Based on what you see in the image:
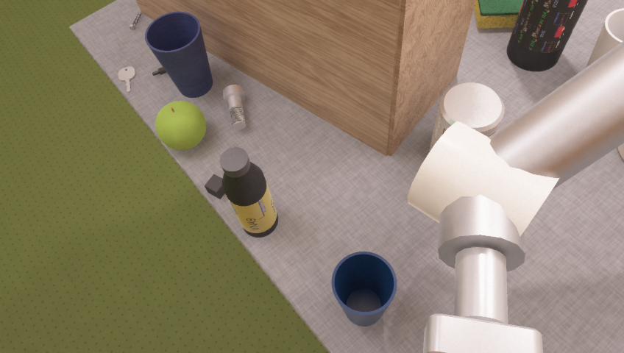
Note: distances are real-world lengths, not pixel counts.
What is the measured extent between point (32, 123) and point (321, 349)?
57.44 inches

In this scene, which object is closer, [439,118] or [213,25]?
[439,118]

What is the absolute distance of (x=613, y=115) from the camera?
407 millimetres

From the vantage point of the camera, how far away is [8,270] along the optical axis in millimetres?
1677

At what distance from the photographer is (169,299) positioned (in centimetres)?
157.8

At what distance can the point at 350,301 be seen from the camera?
0.58 metres

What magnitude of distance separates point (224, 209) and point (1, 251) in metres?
1.44

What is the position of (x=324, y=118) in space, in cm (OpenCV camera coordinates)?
(1.9, -8.4, 71.8)

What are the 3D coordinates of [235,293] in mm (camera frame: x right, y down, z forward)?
(-241, 370, 1569)

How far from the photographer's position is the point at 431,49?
22.89 inches

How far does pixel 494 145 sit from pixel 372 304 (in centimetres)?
24.2

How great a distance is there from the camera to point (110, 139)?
191.6cm

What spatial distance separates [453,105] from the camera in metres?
0.58

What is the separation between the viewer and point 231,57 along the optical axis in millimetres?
770

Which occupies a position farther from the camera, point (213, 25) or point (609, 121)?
point (213, 25)

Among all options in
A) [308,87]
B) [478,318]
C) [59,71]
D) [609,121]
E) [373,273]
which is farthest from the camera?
[59,71]

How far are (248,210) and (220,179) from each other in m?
0.11

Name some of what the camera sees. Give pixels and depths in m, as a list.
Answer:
- block (215, 187): 0.657 m
- key (127, 76): 0.795 m
